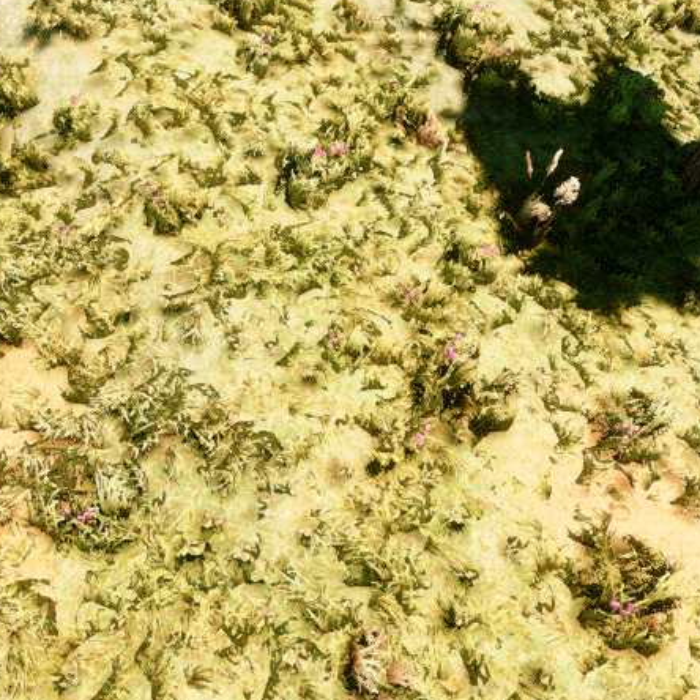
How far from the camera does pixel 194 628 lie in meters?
2.61

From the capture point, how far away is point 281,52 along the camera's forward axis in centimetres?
505

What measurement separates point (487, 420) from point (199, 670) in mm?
2194

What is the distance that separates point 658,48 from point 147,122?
7.93 m

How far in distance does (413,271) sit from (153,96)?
8.96ft

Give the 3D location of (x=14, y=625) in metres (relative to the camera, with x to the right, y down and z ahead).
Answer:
(-1.78, 1.46, 2.50)

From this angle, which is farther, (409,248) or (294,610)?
(409,248)

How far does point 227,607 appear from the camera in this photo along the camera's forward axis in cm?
266

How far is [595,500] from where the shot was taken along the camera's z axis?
3.41 metres

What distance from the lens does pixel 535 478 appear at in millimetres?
3367

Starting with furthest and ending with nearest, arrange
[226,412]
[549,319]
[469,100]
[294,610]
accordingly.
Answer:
[469,100] > [549,319] > [226,412] > [294,610]

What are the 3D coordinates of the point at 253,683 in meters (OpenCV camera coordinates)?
(-0.51, 1.74, 2.57)

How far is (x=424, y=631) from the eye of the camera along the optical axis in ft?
9.17

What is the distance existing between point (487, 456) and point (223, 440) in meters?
1.72

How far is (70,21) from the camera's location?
4.39 m

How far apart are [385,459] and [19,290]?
2797 mm

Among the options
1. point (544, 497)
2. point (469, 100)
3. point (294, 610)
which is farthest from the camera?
point (469, 100)

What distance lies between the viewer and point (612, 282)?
4.53 meters

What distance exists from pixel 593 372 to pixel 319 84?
3640 millimetres

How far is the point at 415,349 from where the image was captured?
3717 millimetres

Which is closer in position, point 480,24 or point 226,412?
point 226,412

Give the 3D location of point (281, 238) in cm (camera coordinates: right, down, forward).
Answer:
(-54, -84, 381)

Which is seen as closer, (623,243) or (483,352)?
(483,352)
